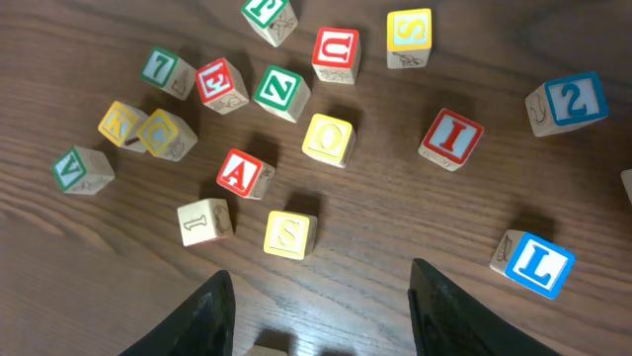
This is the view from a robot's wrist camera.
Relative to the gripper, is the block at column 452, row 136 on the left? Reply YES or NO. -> NO
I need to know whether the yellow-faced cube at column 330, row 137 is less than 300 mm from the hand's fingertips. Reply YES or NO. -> YES
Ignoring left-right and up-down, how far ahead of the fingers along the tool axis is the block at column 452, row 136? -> approx. 0.129 m
